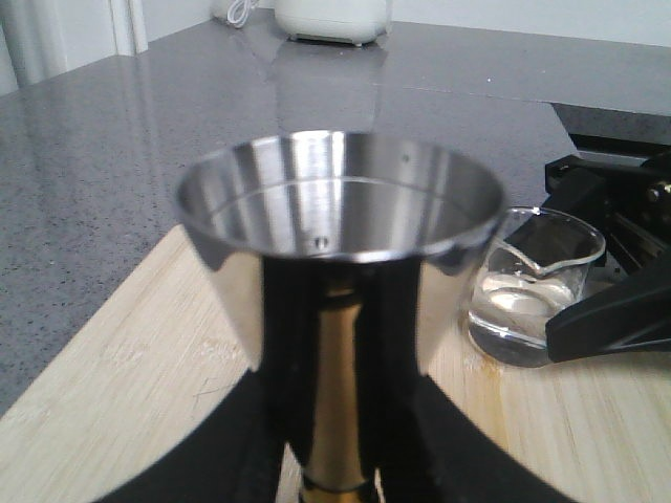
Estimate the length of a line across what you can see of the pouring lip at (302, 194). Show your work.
True size ≈ 4.9 cm
Opposite edges: (175, 188), (508, 205)
Size in pixels = √((508 - 175)² + (205 - 188)²) = 333 px
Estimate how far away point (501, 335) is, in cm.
24.1
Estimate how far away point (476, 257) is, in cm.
6.9
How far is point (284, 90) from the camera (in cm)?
67.7
